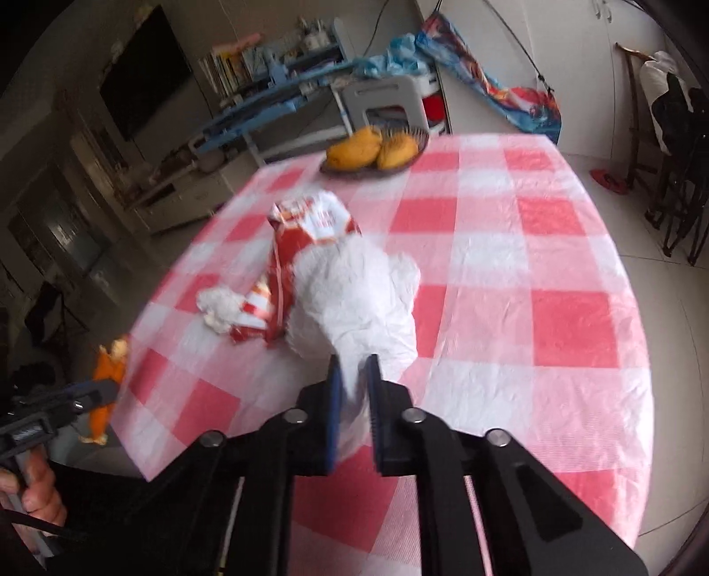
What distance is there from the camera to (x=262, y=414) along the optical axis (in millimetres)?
155

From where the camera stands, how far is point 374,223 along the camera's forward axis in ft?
0.786

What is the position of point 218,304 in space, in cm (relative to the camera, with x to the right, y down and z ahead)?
(-11.6, 0.7, 21.5)

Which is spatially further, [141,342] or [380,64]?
[380,64]

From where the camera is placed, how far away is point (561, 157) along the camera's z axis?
0.231 meters

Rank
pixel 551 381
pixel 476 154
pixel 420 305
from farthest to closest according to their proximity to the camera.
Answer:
pixel 476 154, pixel 420 305, pixel 551 381

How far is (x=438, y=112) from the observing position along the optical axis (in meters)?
0.861

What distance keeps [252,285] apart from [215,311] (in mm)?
43

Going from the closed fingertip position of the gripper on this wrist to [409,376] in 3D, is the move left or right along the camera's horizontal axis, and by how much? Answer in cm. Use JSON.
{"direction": "right", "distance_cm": 2.9}

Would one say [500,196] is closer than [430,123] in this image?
Yes

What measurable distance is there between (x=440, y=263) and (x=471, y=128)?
102.0 cm

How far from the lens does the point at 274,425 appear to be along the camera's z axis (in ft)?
0.237

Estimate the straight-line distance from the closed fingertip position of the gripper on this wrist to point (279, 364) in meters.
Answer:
0.070

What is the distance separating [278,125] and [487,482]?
1580 millimetres

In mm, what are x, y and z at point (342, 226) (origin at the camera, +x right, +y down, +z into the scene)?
(-9, -54, 211)

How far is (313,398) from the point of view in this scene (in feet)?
0.295

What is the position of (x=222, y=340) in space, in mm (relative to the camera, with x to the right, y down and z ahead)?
(-110, 38, 208)

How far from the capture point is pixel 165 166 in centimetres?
139.7

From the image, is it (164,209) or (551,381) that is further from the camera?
(164,209)

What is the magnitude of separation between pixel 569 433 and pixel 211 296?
278 millimetres

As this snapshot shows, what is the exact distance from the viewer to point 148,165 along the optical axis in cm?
157.6

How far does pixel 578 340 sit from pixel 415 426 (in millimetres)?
125

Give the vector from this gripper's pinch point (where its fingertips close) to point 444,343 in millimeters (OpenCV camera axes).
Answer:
(50, -10, 18)

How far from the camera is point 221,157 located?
4.191 ft

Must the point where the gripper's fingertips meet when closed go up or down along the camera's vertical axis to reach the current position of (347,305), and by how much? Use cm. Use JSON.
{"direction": "up", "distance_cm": 3.2}

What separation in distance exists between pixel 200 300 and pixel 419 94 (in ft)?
3.163

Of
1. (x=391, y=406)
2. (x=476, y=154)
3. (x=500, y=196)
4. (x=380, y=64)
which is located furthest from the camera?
(x=380, y=64)
